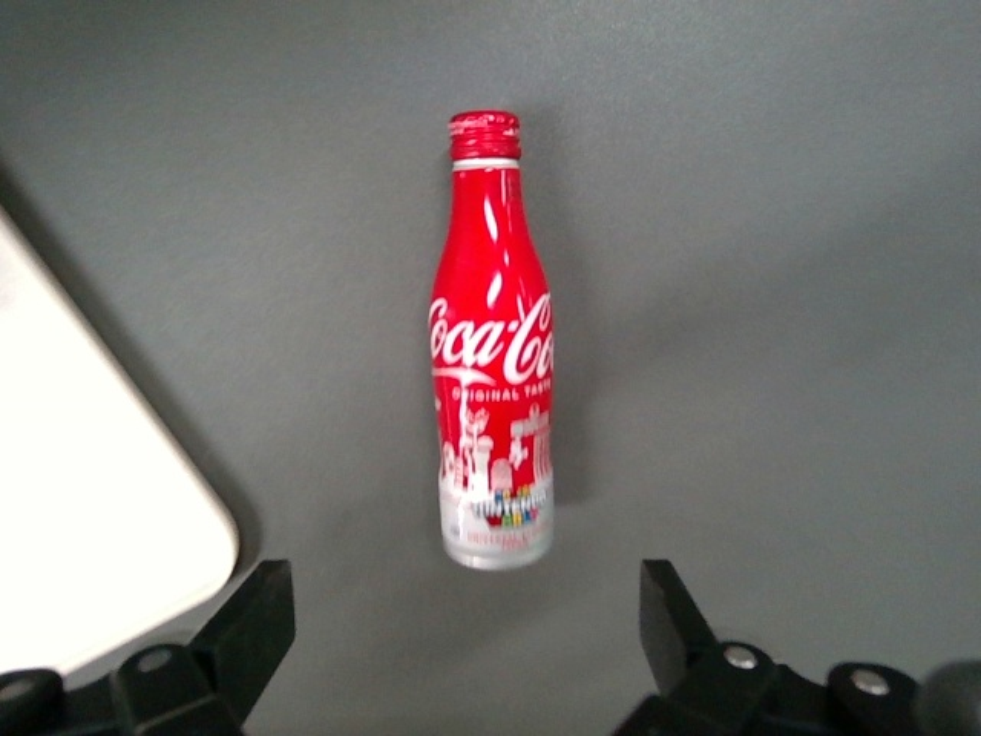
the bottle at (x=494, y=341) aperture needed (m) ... 0.050
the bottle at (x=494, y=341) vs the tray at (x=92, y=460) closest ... bottle
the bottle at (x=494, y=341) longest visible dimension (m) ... 0.184
